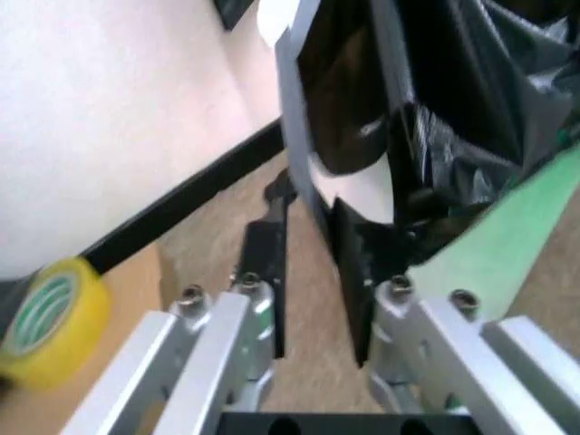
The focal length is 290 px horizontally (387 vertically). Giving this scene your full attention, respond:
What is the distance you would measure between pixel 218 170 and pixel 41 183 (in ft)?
0.84

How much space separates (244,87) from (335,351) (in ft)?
1.14

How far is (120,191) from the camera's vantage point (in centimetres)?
47.2

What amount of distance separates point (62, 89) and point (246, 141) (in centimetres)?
27.4

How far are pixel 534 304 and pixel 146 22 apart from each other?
54.9cm

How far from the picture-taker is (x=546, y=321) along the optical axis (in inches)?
12.60

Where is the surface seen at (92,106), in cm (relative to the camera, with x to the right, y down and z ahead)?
(-27.4, -11.9, 40.5)

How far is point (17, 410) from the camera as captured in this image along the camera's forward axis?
1.083 feet

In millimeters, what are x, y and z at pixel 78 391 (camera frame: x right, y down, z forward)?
(-240, 145, 331)

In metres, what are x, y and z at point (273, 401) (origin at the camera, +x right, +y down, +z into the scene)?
(-0.019, 0.158, 0.343)

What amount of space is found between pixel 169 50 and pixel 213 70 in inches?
2.71

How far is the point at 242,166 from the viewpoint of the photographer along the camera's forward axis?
55.6 centimetres

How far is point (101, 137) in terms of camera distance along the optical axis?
1.394 feet

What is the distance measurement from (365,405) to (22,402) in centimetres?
38.9

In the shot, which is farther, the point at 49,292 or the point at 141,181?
the point at 141,181

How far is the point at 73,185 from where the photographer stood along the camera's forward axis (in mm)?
434

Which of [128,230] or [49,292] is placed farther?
[128,230]

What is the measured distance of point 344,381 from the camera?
33.6cm

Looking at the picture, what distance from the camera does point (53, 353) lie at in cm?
32.8

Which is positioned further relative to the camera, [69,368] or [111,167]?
[111,167]

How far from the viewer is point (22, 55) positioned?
0.35 m
